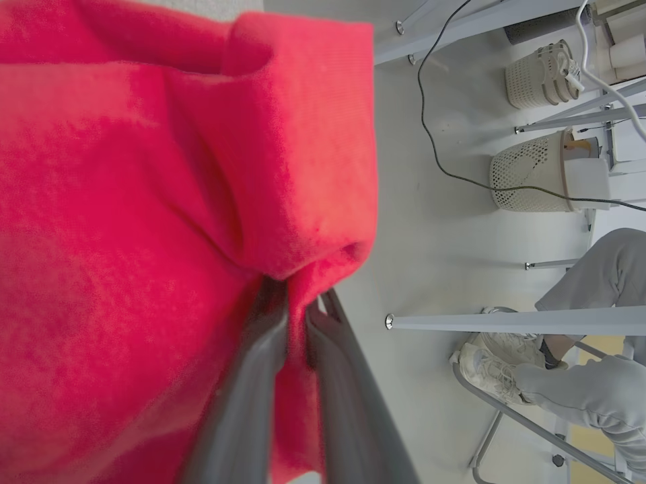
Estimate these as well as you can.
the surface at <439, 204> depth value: 1017 millimeters
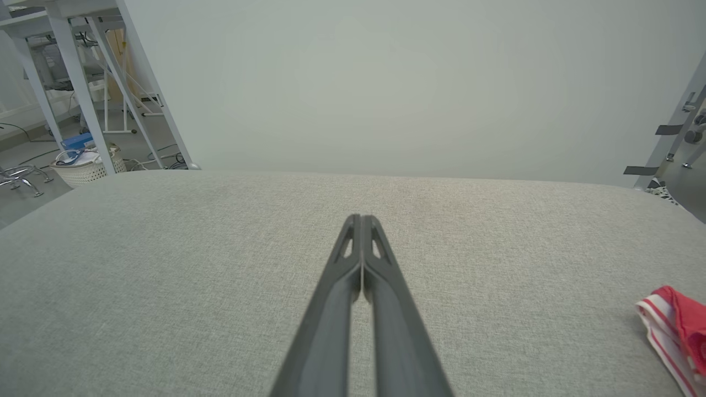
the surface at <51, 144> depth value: 1943 millimeters
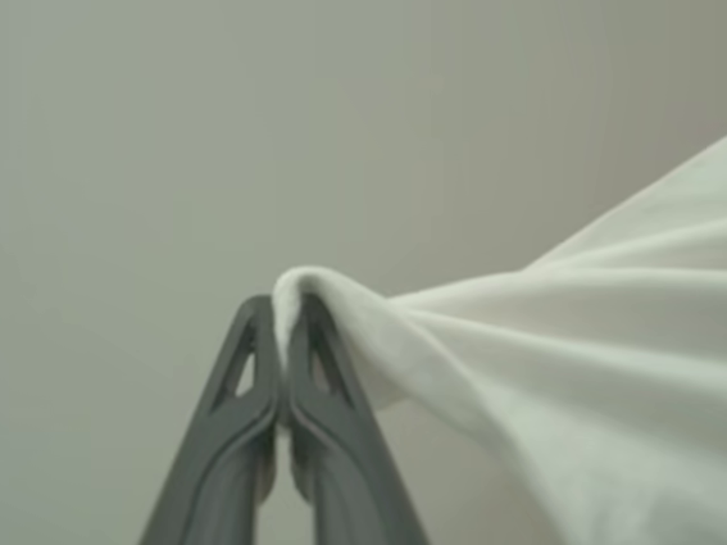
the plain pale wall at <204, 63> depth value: 330 millimeters
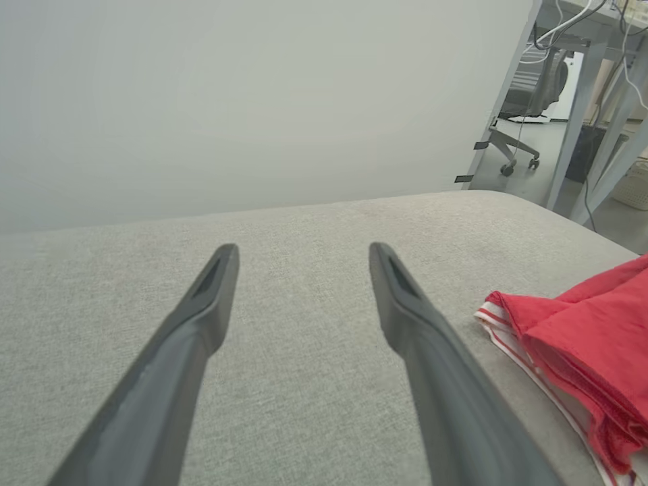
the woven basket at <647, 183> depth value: 1687 millimeters
